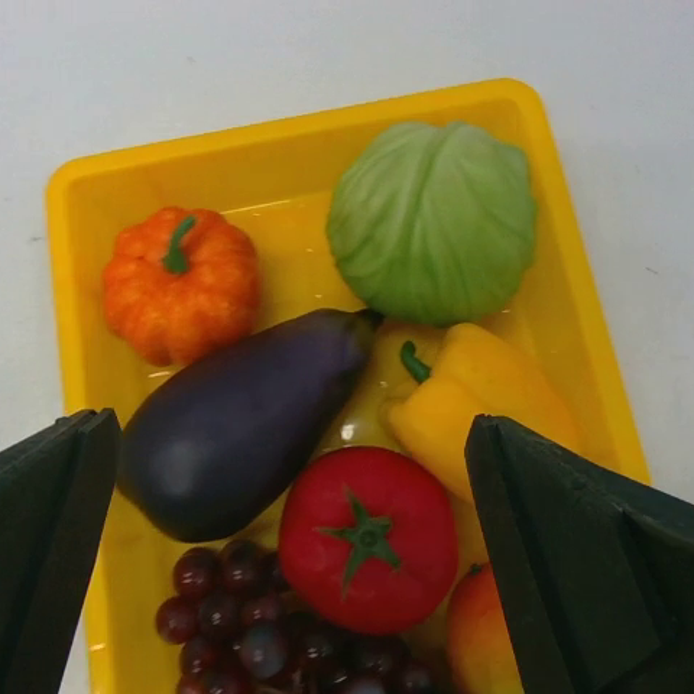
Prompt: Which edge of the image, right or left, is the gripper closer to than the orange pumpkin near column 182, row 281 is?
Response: right

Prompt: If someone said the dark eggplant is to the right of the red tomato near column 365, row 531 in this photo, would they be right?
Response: no

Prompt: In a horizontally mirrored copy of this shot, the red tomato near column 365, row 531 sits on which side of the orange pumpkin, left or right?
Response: left

